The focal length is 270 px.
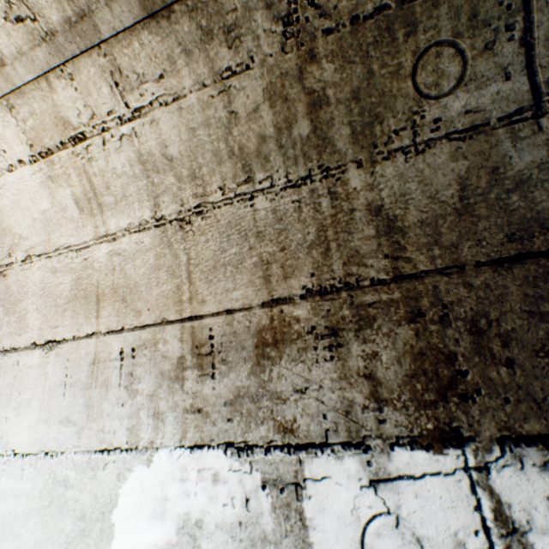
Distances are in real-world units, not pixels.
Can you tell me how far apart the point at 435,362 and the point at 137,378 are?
2.60 ft

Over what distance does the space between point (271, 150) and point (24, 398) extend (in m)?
1.15

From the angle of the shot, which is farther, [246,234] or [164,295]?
[164,295]

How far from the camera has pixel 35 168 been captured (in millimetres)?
947

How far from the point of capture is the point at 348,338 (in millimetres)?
659

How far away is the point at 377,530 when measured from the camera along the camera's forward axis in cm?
53

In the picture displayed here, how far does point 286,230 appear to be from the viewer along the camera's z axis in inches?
30.2

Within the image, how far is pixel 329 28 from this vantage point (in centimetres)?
67

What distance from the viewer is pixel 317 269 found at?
0.72m

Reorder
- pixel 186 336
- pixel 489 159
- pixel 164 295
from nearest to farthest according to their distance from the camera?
pixel 489 159, pixel 186 336, pixel 164 295

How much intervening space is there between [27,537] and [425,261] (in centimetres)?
129

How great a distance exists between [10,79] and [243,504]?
4.28ft

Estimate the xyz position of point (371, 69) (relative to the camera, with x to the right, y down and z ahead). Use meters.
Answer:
(0.24, -0.50, 0.67)

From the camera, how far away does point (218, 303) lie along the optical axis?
79 centimetres

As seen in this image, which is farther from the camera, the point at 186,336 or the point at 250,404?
the point at 186,336

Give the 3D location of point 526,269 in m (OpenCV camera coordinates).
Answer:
(0.54, -0.01, 0.58)

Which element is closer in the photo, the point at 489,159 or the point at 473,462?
the point at 473,462

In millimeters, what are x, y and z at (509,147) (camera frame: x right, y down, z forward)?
(536, -290, 625)

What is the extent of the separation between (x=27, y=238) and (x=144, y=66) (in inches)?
30.5

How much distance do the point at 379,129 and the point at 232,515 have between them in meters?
0.98

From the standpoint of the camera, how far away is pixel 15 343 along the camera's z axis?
1.02 m

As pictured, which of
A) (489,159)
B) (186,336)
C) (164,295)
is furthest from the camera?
(164,295)

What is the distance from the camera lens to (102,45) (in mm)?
743
